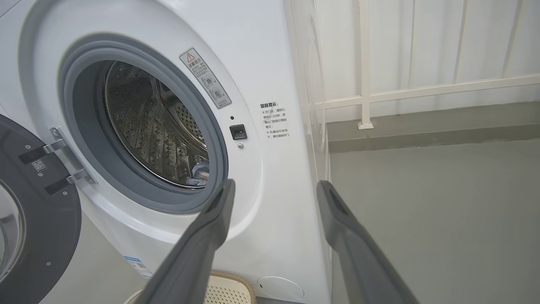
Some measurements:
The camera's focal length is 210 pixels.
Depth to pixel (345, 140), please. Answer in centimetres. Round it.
96 centimetres
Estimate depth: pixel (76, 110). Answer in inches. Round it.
14 inches
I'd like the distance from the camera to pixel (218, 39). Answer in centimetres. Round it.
22 centimetres
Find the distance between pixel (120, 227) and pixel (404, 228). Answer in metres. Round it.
0.76 metres
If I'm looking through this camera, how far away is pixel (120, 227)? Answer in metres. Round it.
0.49 metres
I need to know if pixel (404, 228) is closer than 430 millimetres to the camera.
nope
